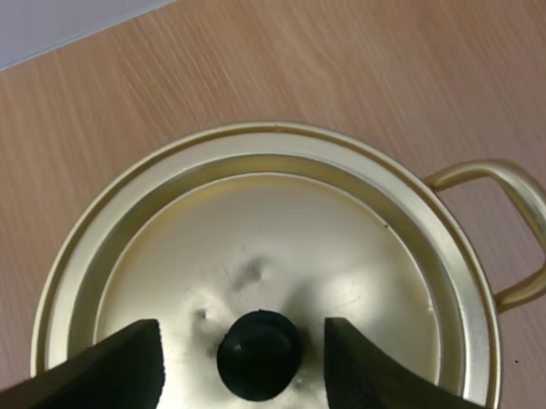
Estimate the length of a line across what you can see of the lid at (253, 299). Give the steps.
True size ≈ 16.8 cm
Endpoints: (42, 299), (490, 299)
Apparent size = 490 - 42 = 448 px
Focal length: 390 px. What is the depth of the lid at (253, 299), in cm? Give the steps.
Distance from the camera = focal length · true size / apparent size = 390 · 16.8 / 448 = 14.6 cm
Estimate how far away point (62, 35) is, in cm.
23.3
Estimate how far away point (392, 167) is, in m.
0.145
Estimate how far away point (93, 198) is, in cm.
22.3
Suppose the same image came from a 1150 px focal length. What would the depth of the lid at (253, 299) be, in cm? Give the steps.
Distance from the camera = focal length · true size / apparent size = 1150 · 16.8 / 448 = 43.1 cm
